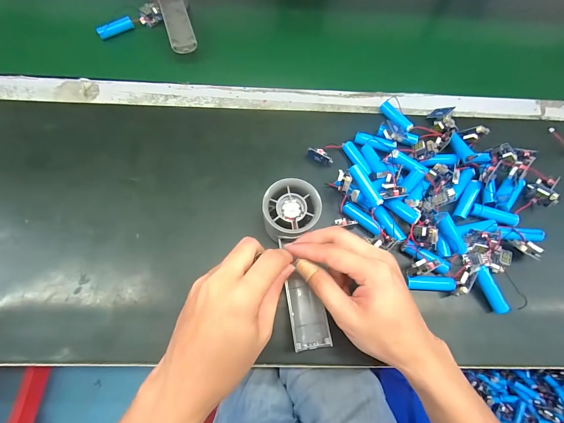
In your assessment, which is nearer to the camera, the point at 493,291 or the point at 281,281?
the point at 281,281

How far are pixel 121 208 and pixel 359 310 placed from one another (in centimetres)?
27.7

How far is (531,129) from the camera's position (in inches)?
15.67

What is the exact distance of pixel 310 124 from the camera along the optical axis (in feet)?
1.25

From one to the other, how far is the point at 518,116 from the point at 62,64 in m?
1.98

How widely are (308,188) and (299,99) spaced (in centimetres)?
16.4

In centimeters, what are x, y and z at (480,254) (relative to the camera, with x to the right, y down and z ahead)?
(21.4, 4.7, 30.9)

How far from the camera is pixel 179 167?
358 mm

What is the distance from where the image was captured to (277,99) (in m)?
0.39

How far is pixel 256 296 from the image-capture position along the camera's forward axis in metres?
0.20

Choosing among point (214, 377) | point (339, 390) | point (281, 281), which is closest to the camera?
point (214, 377)

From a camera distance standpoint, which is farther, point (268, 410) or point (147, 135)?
point (268, 410)

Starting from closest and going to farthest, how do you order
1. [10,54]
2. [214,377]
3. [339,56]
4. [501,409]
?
[214,377]
[501,409]
[339,56]
[10,54]

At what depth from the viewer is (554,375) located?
604mm

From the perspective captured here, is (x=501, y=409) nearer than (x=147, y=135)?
No

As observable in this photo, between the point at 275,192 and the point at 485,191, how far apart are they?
0.841ft

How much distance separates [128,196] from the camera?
1.089 feet

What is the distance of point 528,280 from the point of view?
34.8 cm

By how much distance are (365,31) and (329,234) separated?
1.14 metres

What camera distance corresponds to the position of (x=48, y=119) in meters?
0.37

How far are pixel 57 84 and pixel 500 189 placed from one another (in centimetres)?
57.6

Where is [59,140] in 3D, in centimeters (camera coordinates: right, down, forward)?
(-28.6, -9.2, 36.8)

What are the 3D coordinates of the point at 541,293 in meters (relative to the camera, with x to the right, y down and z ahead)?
(0.305, 0.096, 0.336)
